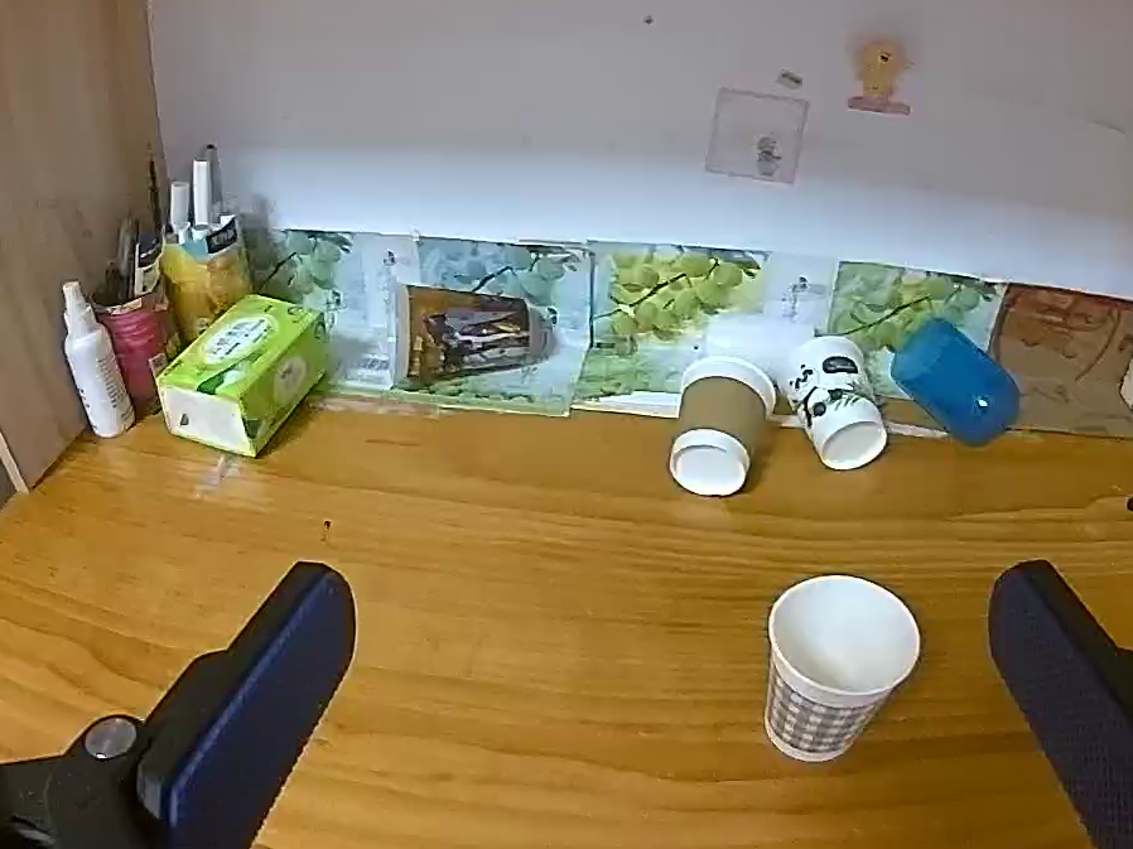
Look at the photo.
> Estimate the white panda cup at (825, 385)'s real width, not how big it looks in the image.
~2.2 inches
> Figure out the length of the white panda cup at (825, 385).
~4.1 inches
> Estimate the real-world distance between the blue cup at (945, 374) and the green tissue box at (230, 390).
~21.8 inches
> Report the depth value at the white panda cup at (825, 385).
~22.2 inches
